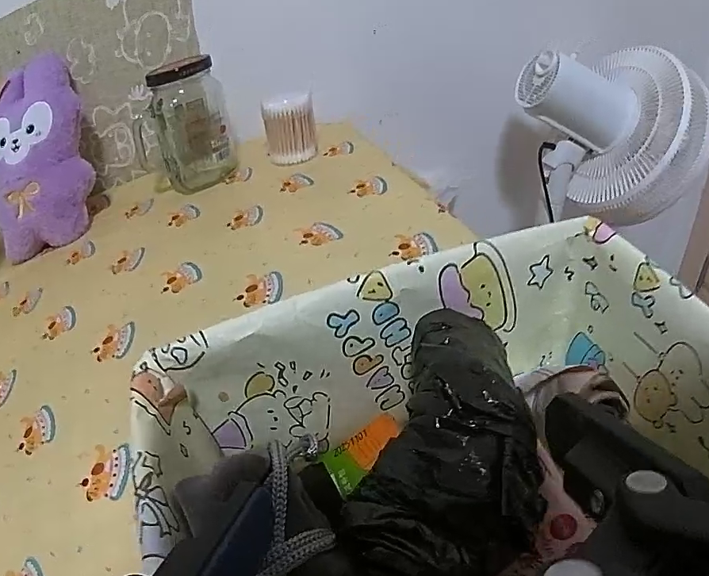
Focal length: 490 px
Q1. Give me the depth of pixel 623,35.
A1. 706 mm

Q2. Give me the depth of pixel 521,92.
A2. 607 mm

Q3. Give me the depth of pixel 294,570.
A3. 110 mm

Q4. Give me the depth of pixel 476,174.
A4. 786 mm

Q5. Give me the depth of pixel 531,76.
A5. 584 mm

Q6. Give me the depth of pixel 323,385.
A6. 181 mm

